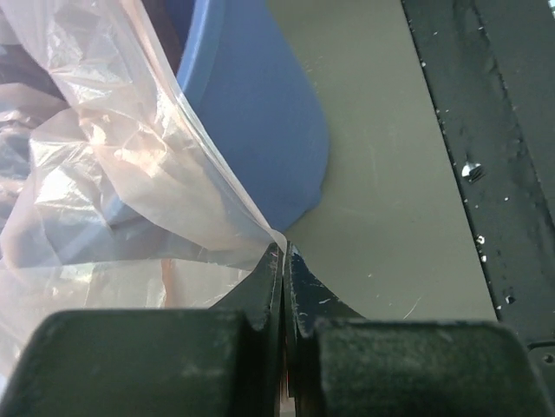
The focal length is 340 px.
> how far away is the spot at pixel (322, 82) from the spot at pixel (197, 20)
Measure in cm.
29.2 cm
> How far off is the spot at pixel (197, 20) from whoever took this picture, in cm?
12.2 cm
> Give the depth of the spot at pixel (322, 82) relative to the camera. Measure in cm.
39.2 cm
> Looking at this photo, what's the depth of the spot at pixel (492, 153), in cm?
31.5 cm
